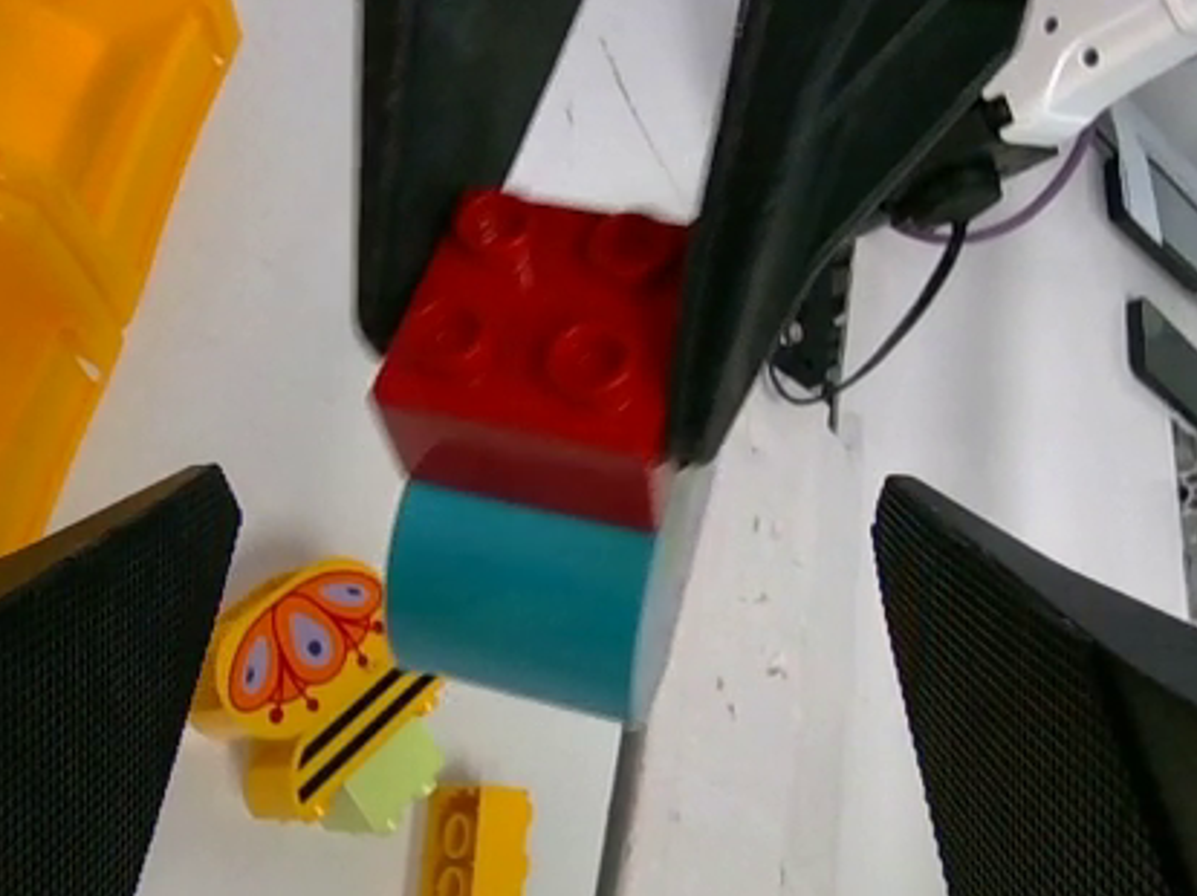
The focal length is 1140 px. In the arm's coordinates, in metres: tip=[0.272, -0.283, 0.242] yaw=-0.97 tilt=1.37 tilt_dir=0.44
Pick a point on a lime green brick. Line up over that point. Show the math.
Lime green brick: pixel (380, 781)
Spot straight below the gripper: (547, 494)
Offset right in the picture ≈ 0.092 m, ignoring height (the point only appears left of the landing spot because of the viewpoint)
Offset up in the picture ≈ -0.021 m
Picture right, in the arm's axes = (cos(yaw), sin(yaw)) = (cos(-0.97), sin(-0.97)) = (0.565, -0.825)
Picture up, in the arm's axes = (-sin(yaw), cos(yaw)) = (0.825, 0.565)
Move = offset right × picture right + offset up × picture up = 0.092 × (0.565, -0.825) + (-0.021) × (0.825, 0.565) = (0.035, -0.088) m
Target = tip + move = (0.272, -0.283) + (0.035, -0.088) = (0.307, -0.371) m
Distance to move = √(0.035² + (-0.088)²) = 0.095 m
Already lined up (within 0.02 m)? 0.095 ≥ 0.02, so no
